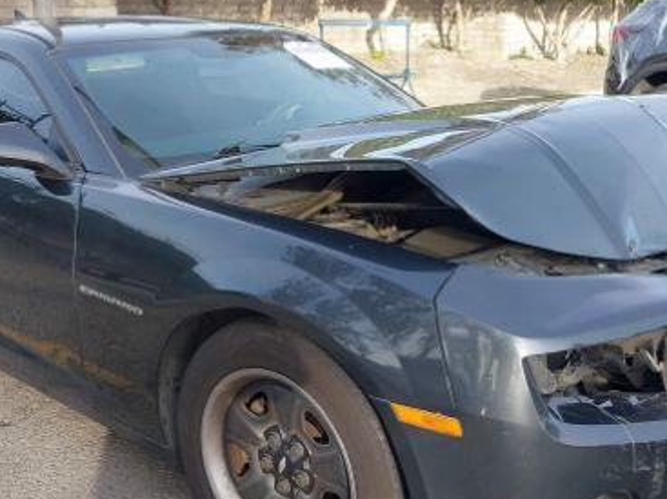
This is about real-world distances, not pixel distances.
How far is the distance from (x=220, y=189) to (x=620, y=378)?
1242mm

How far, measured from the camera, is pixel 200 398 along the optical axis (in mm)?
2834

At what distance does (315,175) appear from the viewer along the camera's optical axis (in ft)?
9.27

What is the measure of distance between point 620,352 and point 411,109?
6.03 feet

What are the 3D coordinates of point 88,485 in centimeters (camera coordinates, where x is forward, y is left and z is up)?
(343, 85, -82)

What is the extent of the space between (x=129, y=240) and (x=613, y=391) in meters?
1.46

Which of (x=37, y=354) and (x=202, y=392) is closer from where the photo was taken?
(x=202, y=392)

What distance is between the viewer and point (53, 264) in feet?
10.7

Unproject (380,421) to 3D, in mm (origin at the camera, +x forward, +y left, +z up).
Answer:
(2426, -114, -419)

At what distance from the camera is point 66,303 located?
10.7ft

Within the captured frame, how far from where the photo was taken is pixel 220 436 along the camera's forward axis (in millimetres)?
2865

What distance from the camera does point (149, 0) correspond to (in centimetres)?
1333

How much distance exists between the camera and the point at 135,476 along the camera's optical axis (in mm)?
3486

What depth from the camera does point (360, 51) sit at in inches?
644

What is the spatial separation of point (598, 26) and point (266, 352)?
66.1ft

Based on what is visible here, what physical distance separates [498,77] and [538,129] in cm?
1386

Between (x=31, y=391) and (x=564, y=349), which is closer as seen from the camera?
(x=564, y=349)

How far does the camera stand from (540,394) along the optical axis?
7.51ft

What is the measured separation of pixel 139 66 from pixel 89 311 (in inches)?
40.9

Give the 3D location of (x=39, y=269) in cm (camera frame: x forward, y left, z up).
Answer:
(334, 99, -7)

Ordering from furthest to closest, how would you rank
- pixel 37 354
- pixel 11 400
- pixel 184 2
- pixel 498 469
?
pixel 184 2
pixel 11 400
pixel 37 354
pixel 498 469

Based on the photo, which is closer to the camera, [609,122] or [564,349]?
[564,349]

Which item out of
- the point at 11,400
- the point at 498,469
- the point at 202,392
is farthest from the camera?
the point at 11,400
